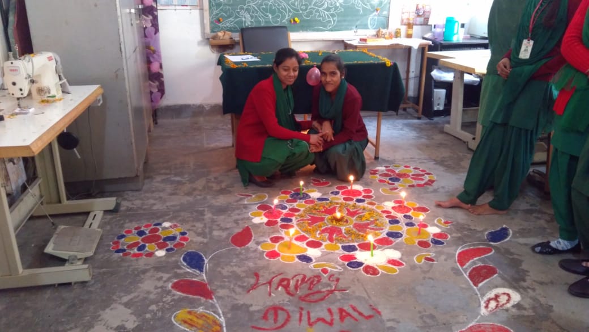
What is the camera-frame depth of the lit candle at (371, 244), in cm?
250.8
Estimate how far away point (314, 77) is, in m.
3.438
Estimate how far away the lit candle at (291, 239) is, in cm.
263.1
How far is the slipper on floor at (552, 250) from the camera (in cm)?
251.6
